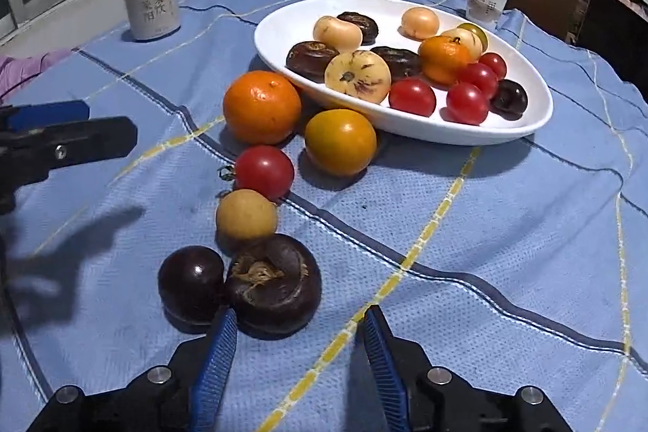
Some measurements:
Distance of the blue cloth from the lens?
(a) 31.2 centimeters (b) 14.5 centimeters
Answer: b
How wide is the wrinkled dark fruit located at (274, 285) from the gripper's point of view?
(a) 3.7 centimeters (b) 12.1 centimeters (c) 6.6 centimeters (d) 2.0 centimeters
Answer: a
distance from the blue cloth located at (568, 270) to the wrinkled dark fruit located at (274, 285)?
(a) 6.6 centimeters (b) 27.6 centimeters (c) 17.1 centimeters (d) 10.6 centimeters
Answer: c
